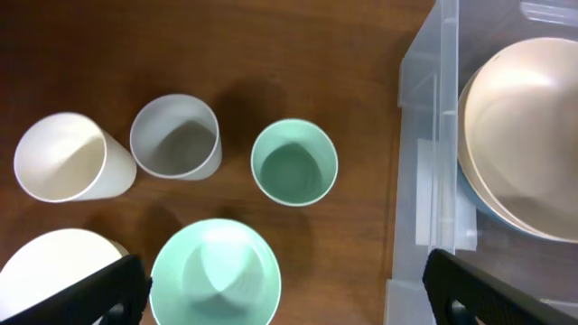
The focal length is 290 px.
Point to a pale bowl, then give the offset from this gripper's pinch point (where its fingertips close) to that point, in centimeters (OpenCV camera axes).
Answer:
[50, 270], offset (-23.8, 7.3, 19.4)

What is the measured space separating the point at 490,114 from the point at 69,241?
1.542 feet

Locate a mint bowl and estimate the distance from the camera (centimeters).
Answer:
[215,273], 31.3 centimeters

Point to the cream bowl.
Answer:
(523, 135)

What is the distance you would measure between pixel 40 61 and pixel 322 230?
0.40m

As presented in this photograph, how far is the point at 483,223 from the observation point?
338mm

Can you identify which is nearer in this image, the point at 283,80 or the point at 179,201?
the point at 179,201

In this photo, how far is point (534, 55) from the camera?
305 mm

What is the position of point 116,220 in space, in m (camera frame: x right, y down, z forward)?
(-0.192, 0.063, 0.320)

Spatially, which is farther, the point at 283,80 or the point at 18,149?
the point at 283,80

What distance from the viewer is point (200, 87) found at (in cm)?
35.7

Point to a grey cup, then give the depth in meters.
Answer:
(176,136), 0.323 meters

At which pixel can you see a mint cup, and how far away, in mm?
[293, 162], 339 mm

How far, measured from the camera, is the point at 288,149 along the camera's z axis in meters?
0.34

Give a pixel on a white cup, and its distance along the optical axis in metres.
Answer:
(69,158), 0.286 metres

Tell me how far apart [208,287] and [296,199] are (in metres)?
0.13

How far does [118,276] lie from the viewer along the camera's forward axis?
7.9cm

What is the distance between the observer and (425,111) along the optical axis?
27.9cm

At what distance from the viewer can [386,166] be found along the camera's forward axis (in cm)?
34.8

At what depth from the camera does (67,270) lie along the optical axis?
299mm

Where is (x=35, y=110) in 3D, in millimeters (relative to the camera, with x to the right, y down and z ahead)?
(-299, -62, 341)

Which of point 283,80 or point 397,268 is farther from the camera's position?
point 283,80

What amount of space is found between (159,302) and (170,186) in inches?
4.78
